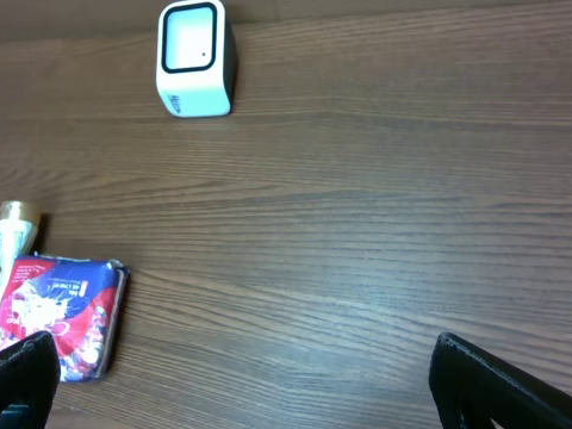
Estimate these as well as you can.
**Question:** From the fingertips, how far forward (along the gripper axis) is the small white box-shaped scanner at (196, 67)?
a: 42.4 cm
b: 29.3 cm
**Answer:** a

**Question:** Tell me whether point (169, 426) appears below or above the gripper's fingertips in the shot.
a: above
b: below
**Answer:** b

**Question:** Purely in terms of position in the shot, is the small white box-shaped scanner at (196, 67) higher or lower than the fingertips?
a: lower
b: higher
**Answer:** b

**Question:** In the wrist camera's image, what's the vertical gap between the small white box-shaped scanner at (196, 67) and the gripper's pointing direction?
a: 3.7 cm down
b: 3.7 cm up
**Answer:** b

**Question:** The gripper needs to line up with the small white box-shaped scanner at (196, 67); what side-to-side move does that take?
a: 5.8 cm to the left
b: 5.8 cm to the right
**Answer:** a

